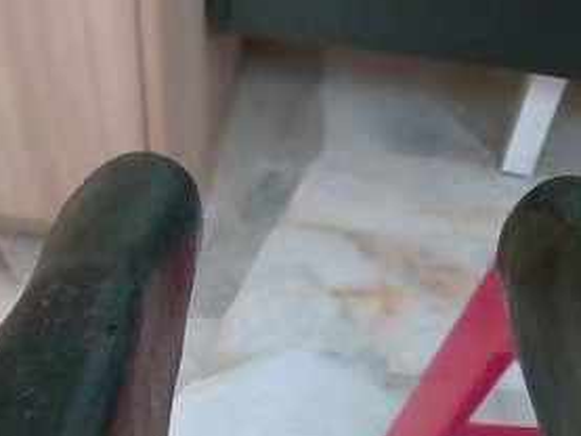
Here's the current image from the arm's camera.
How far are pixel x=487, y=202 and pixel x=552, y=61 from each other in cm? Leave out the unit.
23.9
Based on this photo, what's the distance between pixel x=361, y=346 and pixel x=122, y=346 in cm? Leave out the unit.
82.4
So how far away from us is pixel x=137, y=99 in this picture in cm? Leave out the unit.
69.6
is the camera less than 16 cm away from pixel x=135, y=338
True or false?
True.
